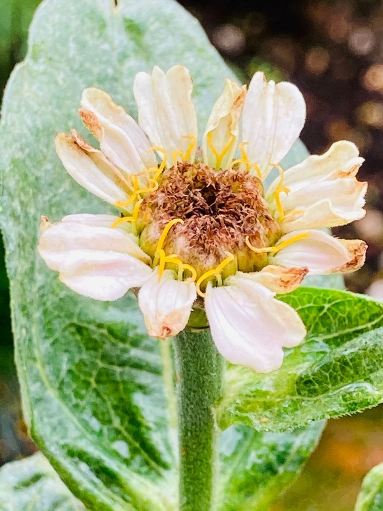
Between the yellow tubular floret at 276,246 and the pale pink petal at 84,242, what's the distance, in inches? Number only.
1
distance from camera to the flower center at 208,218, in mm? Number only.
138
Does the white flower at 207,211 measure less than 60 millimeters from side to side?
Yes.
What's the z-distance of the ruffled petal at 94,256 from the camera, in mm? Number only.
128
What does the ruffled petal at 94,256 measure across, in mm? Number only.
10
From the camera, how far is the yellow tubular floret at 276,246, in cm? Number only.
14
